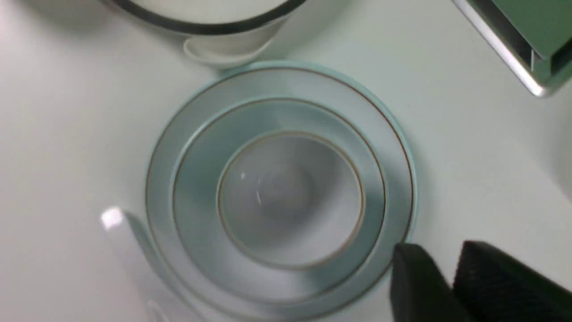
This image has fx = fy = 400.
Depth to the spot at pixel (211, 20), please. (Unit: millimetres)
From the viewpoint of this photo, the spot at pixel (211, 20) is 278 millimetres away.
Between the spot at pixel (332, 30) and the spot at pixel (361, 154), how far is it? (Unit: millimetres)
The estimated distance from the spot at pixel (332, 30) to the spot at pixel (361, 154) is 89 millimetres.
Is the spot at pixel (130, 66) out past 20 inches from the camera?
no
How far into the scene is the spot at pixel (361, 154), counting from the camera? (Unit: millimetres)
The spot at pixel (361, 154) has a depth from the camera of 277 millimetres.
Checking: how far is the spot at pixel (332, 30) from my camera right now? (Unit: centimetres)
From where the picture was taken, the spot at pixel (332, 30) is about 28.4 centimetres away.
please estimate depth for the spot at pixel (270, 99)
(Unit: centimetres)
Measured from the camera, the spot at pixel (270, 99) is 27.6 centimetres away.
